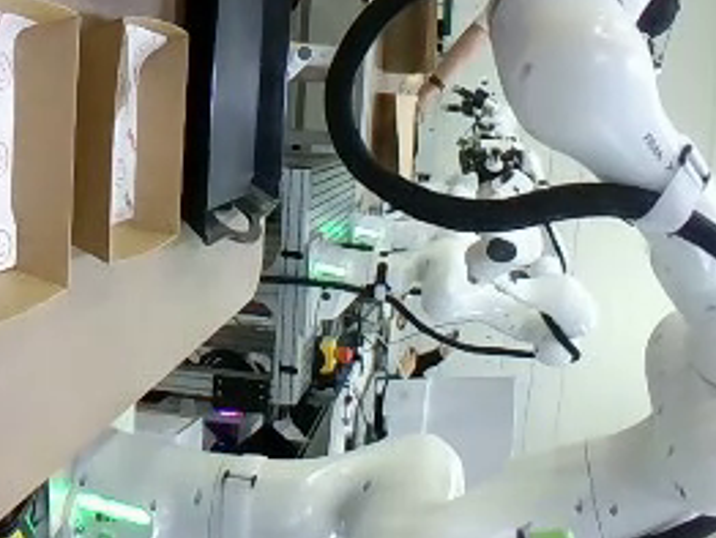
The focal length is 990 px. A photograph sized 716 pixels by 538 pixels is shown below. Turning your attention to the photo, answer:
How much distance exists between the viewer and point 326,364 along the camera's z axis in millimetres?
2901

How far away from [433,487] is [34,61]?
2.139ft

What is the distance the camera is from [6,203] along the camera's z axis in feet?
1.569

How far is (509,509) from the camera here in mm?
884

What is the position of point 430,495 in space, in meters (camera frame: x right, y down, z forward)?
(0.074, 0.226, 0.972)

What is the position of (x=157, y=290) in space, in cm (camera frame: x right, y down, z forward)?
(-15.9, 1.8, 77.5)

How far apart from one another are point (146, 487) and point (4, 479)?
0.480 meters

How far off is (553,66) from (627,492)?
1.293ft

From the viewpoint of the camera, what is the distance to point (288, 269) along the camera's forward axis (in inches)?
101.85

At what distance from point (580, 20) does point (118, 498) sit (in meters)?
0.667

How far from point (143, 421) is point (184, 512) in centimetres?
156.4

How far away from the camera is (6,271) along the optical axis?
0.482 m

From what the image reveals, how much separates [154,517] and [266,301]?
1694mm

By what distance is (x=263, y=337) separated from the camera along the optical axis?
108.14 inches

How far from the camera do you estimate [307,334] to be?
2671 mm

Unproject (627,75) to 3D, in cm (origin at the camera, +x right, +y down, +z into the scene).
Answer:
(16.4, -11.6, 57.8)

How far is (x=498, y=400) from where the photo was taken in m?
2.828

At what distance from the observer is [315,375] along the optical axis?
286.9 cm
